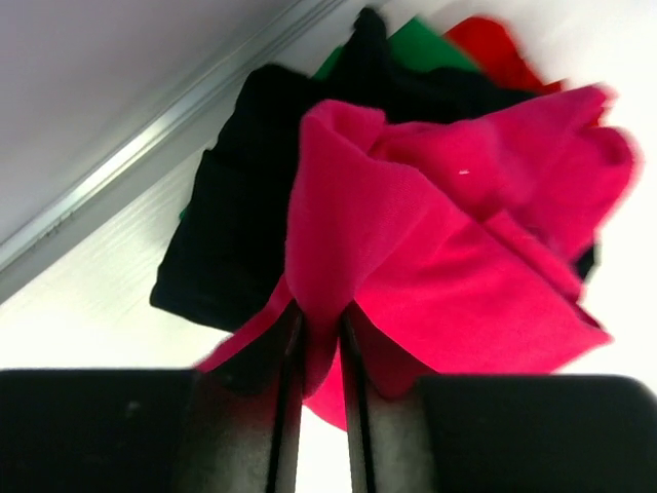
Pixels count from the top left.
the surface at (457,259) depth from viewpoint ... 7.7 in.
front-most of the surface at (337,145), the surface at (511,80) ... The surface at (337,145).
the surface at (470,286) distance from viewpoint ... 7.8 in.
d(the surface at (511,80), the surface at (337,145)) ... 6.3 in.
